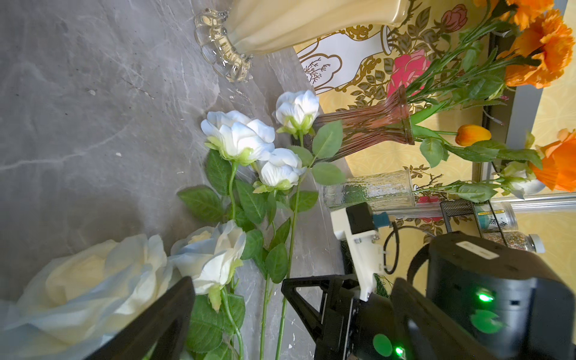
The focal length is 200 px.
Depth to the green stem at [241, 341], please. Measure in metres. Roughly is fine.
Approximately 0.22 metres.
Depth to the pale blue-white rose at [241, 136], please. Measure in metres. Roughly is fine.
Approximately 0.23 metres.
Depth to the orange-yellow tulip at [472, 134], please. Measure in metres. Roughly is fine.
Approximately 0.32 metres.
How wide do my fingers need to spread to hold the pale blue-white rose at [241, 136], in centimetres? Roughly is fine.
About 5 centimetres, judging by the image.
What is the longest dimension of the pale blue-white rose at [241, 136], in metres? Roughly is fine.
Best guess, 0.09 metres.
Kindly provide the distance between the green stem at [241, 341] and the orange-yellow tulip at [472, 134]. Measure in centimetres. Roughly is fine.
Around 43 centimetres, point to point.
